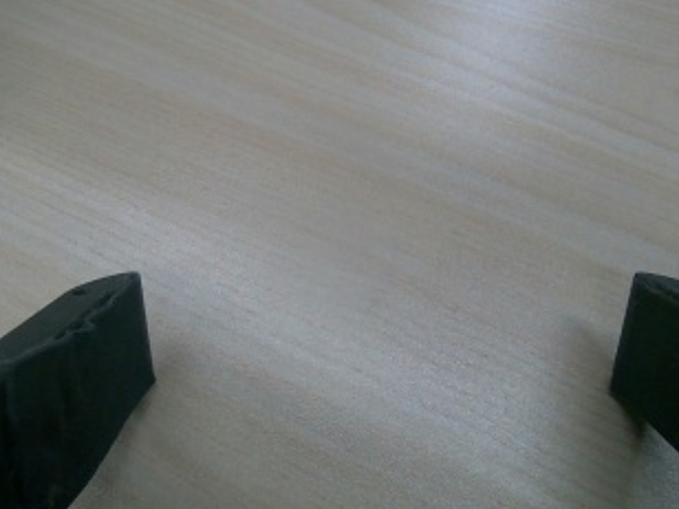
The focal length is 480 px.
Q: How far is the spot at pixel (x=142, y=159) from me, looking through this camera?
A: 4.8 inches
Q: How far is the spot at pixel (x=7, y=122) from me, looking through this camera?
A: 5.0 inches
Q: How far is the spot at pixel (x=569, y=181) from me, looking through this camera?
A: 4.8 inches
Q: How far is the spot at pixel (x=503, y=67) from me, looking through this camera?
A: 5.5 inches
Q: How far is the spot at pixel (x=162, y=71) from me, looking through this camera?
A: 5.4 inches
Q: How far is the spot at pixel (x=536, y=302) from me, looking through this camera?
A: 4.3 inches
